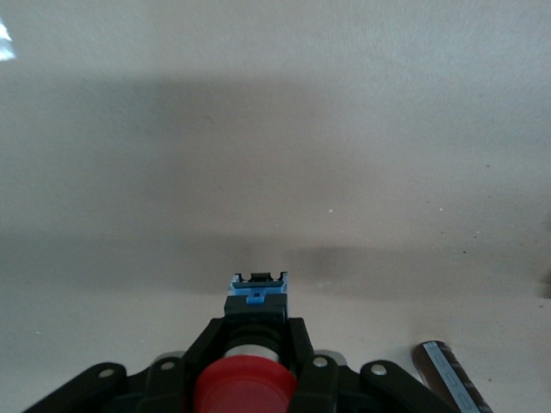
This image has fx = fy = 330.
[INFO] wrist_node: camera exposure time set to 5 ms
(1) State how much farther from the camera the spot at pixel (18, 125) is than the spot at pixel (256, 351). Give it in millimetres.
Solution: 72mm
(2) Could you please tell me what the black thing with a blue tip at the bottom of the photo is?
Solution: A gripper
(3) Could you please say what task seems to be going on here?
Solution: No clear task is under way; the gripper is simply facing a mostly bare grey surface.
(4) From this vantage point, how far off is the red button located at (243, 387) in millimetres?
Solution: 112mm
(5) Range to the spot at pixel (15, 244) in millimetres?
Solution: 234mm
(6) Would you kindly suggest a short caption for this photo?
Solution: Black gripper facing a plain grey surface
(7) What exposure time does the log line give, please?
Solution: 5 ms
